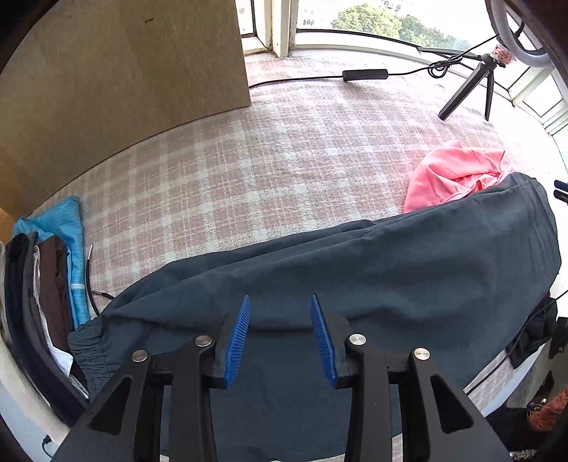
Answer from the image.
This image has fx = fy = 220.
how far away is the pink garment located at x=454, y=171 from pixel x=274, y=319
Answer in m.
0.253
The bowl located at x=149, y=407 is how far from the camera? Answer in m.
bowl not visible
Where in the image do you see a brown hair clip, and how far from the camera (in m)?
not in this picture
